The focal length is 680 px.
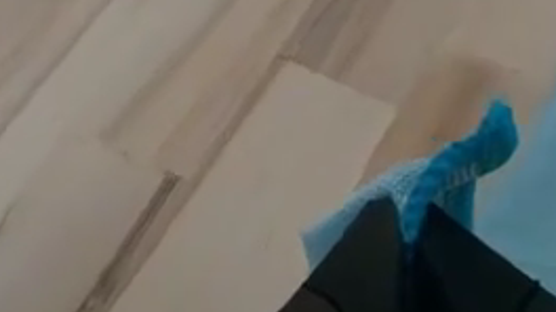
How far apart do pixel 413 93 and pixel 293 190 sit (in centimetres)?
4.8

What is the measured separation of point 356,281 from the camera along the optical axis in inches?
2.98

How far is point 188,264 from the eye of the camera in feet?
0.662

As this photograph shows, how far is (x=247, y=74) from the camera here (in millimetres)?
226

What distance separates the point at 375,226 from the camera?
0.092m

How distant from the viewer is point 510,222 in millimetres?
184

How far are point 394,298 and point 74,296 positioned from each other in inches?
5.97

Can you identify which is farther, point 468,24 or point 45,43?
point 45,43

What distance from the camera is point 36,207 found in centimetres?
21.9

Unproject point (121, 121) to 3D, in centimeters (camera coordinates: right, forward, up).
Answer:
(-5.0, 22.7, 1.2)

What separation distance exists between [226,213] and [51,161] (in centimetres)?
6.2

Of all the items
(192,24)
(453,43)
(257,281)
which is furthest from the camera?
(192,24)

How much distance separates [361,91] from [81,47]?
10.0 cm

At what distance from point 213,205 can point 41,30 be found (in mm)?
98

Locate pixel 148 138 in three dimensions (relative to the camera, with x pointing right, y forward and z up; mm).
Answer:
(-40, 222, 6)

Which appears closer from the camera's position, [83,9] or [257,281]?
[257,281]

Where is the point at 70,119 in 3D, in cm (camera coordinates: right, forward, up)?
(-6.7, 23.1, 1.2)

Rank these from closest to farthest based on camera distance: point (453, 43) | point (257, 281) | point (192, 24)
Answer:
point (257, 281), point (453, 43), point (192, 24)

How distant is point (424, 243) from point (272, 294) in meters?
0.112

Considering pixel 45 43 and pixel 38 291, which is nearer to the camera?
pixel 38 291

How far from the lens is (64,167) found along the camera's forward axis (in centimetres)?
22.4

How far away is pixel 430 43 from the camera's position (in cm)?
21.8

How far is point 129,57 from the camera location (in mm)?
238
